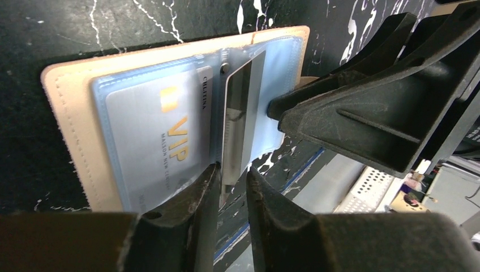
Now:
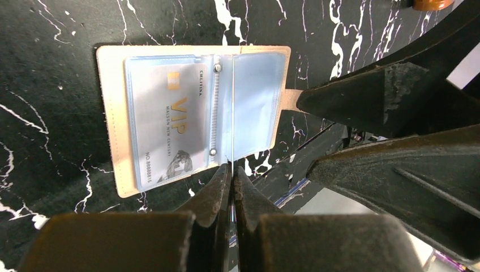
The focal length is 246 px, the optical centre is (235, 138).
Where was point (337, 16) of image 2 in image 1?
out of view
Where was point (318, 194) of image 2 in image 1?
[310, 182]
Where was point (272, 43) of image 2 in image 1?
[291, 21]
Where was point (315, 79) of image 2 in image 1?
[327, 63]
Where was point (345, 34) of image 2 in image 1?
[363, 8]
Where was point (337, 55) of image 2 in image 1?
[351, 34]
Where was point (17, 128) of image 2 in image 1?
out of view
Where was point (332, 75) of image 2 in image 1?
[342, 58]
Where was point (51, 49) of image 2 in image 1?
out of view
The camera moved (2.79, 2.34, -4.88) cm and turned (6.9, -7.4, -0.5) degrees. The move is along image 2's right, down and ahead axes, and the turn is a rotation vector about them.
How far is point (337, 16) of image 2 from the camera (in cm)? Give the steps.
In image 1: out of view, so can't triangulate
Depth ≈ 25.3 cm
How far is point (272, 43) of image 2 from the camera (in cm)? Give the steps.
In image 1: (291, 21)
Lens distortion: small
With the camera's turn undone = (291, 21) rotated by (-6.9, 7.4, 0.5) degrees = (323, 53)
Shift in x = 323 − 272 = 51 px
Pixels from centre = 323 − 235 = 88 px
Depth = (focal length × move right − pixels from centre × move ahead) ÷ shift = (246 × 2.79 − 88 × (-4.88)) ÷ 51 = (686.34 − (-429.44)) ÷ 51 = 1115.78 ÷ 51 = 21.9 cm
